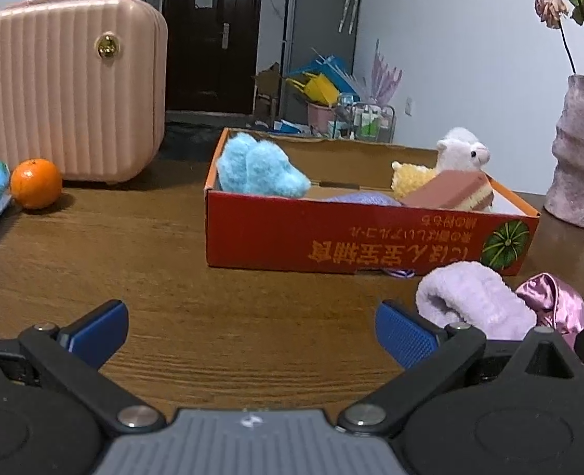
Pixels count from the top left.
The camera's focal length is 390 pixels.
Is the shiny purple satin pouch at pixel (x=554, y=308) further away from the camera than the cake-shaped sponge at pixel (x=455, y=191)?
No

Please report the distance between the lens and the pink ribbed case at pixel (x=58, y=95).
371 mm

Determine whether the blue fluffy toy at pixel (x=258, y=173) or the lilac fluffy sock at pixel (x=471, y=303) is closer to the camera.
The lilac fluffy sock

Estimate the distance from the camera to the red cardboard box at pixel (x=359, y=243).
324 mm

For this photo, is the spot at (x=554, y=241) or the spot at (x=135, y=309) closer to the camera?
The spot at (x=135, y=309)

Work out how far the spot at (x=105, y=238) is from the camera's viewpoint.
342 mm

Can you tell if the spot at (x=477, y=88) is more than 700 mm away from the camera?
Yes

